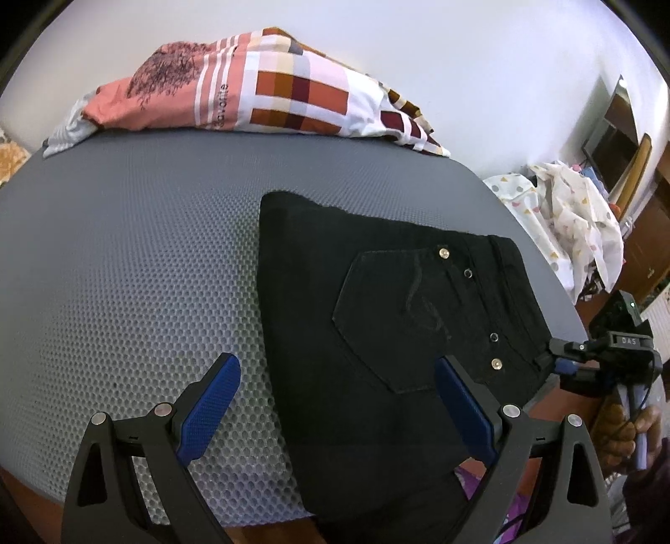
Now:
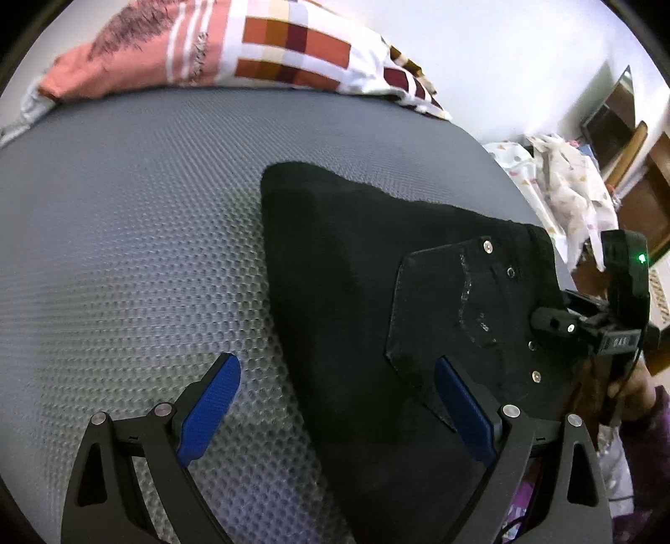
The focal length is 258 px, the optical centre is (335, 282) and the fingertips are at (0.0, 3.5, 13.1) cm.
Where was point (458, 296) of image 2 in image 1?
[406, 290]
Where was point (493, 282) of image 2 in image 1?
[447, 282]
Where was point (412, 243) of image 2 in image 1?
[367, 248]
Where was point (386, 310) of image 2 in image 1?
[333, 294]
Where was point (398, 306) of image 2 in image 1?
[345, 293]
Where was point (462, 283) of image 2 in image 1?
[412, 280]
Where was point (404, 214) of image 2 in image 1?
[364, 230]
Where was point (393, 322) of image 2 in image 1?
[338, 305]
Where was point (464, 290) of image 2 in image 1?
[413, 285]
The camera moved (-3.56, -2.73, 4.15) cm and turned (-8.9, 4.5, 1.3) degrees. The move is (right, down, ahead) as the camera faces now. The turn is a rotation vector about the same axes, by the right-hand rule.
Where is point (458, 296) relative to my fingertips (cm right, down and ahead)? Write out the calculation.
In image 1: (406, 290)
Lens distortion: too large to triangulate
Estimated depth ≈ 15.2 cm
Right of the camera ≈ 7.9 cm
Down from the camera ≈ 0.9 cm
Offset = (right, down, depth) − fingertips = (7.9, 0.9, 15.2) − (0.0, 3.5, 13.1) = (7.9, -2.6, 2.1) cm
Between the fingers? no
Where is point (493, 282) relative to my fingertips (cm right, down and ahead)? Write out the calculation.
In image 1: (447, 282)
Lens distortion: too large to triangulate
Estimated depth ≈ 16.7 cm
Right of the camera ≈ 11.8 cm
Down from the camera ≈ 0.0 cm
Offset = (right, down, depth) − fingertips = (11.8, 0.0, 16.7) − (0.0, 3.5, 13.1) = (11.8, -3.5, 3.6) cm
Between the fingers? no
